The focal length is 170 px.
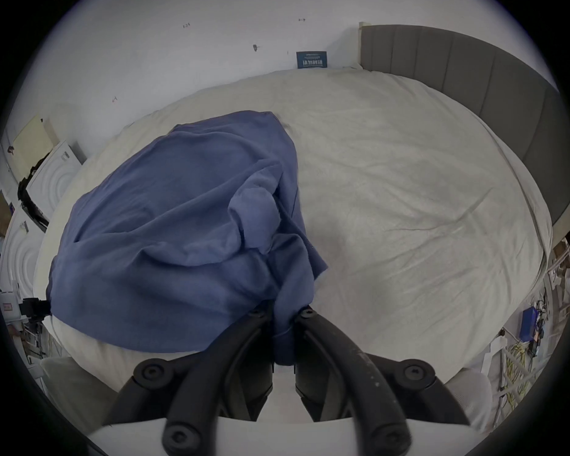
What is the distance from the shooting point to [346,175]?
0.173 m

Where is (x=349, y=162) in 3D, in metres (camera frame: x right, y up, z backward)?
(0.075, 0.075, -0.182)

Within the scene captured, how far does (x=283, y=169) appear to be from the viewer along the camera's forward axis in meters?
0.175

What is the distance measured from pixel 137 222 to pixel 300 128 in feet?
0.866

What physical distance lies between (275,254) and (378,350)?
0.346 feet

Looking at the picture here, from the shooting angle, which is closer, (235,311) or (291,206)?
(235,311)

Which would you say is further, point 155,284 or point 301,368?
point 155,284

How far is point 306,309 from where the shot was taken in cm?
9.3

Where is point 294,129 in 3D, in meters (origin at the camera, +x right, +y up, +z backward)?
(0.014, 0.146, -0.231)

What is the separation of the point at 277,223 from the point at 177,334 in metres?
0.130

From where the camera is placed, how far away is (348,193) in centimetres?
16.1

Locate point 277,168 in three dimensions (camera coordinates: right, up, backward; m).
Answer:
(-0.008, 0.060, -0.169)

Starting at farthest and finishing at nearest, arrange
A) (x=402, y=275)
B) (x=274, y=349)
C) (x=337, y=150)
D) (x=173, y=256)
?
(x=337, y=150) → (x=173, y=256) → (x=402, y=275) → (x=274, y=349)

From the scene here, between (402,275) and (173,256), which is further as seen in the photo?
(173,256)

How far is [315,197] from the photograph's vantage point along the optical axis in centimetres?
16.3

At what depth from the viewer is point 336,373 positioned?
0.146 ft

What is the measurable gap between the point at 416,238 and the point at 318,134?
18.1 centimetres

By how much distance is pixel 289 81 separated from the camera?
429 millimetres

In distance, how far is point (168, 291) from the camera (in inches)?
4.87

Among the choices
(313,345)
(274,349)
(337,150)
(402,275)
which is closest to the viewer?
(313,345)

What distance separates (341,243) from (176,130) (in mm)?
343

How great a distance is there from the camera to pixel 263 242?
127mm

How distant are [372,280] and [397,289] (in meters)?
0.023
